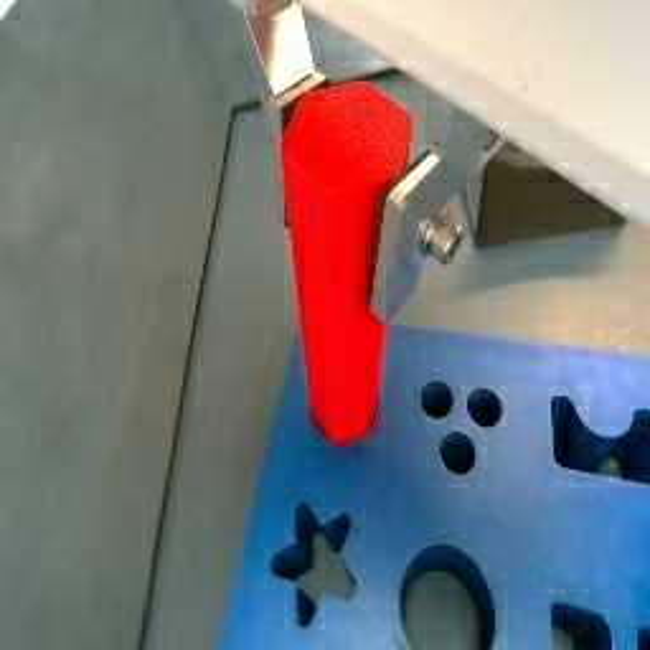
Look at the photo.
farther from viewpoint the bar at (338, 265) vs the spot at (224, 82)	the spot at (224, 82)
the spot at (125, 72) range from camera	40 cm
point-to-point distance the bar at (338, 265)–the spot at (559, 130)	7 cm
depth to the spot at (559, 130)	7 cm
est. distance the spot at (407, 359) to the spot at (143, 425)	20 cm
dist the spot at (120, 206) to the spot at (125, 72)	13 cm
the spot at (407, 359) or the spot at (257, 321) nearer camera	the spot at (407, 359)
